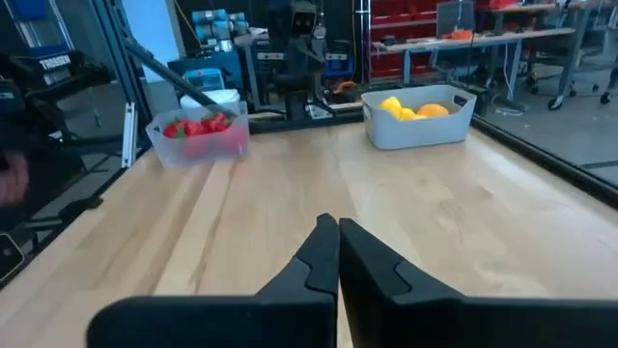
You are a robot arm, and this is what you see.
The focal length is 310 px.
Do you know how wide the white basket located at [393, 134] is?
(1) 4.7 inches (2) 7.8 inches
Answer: (2)
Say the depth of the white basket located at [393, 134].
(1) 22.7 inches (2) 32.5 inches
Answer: (1)
